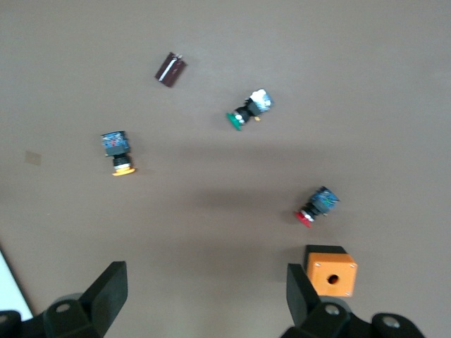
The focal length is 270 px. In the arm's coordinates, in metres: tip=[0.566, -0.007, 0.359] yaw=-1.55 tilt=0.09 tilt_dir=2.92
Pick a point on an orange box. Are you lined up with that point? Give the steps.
Orange box: pixel (331, 271)
Going straight down, the gripper lands at: (223, 163)
Offset right in the image ≈ 0.196 m
Offset up in the image ≈ -0.190 m
Image right, in the arm's axes = (cos(yaw), sin(yaw)) = (cos(-1.55), sin(-1.55)) = (0.021, -1.000)
Image up, in the arm's axes = (-sin(yaw), cos(yaw)) = (1.000, 0.021)
Move = offset right × image right + offset up × image up = 0.196 × (0.021, -1.000) + (-0.190) × (1.000, 0.021) = (-0.186, -0.200) m
Target = tip + move = (0.566, -0.007) + (-0.186, -0.200) = (0.380, -0.207) m
Length of the move = √((-0.186)² + (-0.200)²) = 0.273 m
Lined up (within 0.02 m)? 0.273 ≥ 0.02, so no
